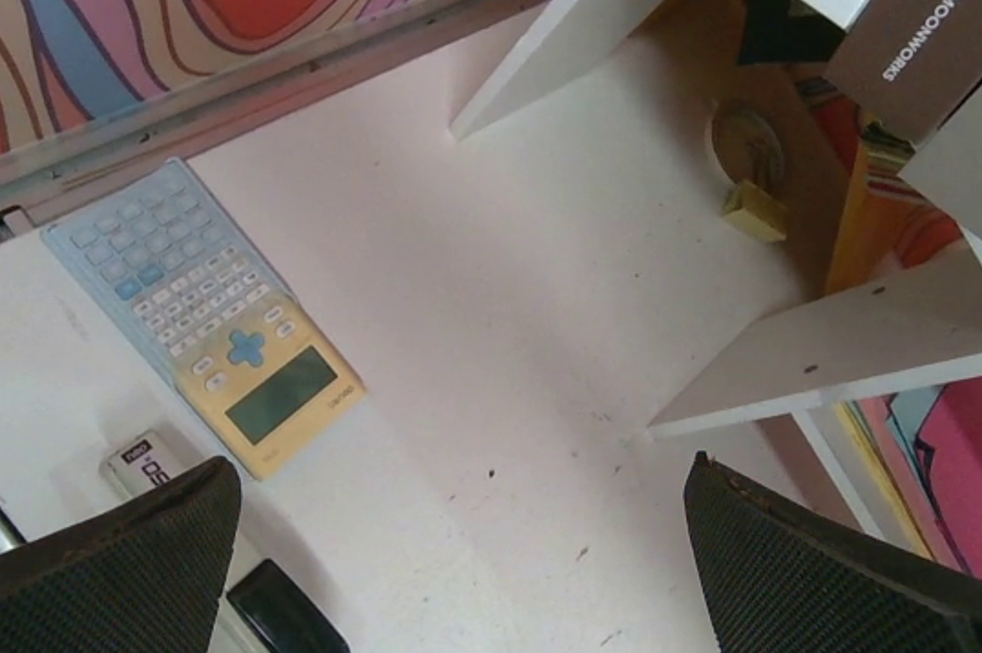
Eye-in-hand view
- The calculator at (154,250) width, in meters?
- 0.080 meters
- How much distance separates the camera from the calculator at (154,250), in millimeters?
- 362 millimeters
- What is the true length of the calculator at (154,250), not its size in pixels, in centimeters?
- 15.8 centimeters
